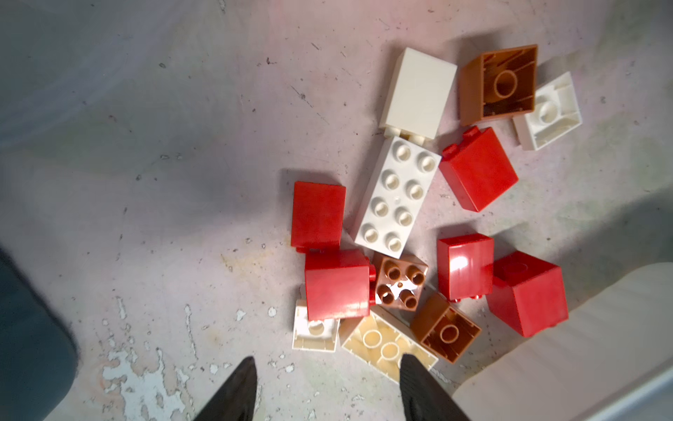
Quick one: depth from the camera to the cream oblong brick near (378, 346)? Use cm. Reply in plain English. The depth of the cream oblong brick near (378, 346) is 16.4 cm.
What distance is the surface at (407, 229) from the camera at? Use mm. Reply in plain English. Seen from the camera, the surface at (407, 229) lies at a depth of 149 mm.
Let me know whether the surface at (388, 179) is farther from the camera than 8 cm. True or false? True
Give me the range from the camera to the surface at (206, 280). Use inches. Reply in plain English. Along the camera's viewing axis, the surface at (206, 280) is 6.5 in out.
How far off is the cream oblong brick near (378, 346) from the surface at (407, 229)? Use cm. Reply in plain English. Measured in 3D, the distance from the surface at (407, 229) to the cream oblong brick near (378, 346) is 7.9 cm.
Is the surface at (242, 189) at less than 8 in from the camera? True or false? True
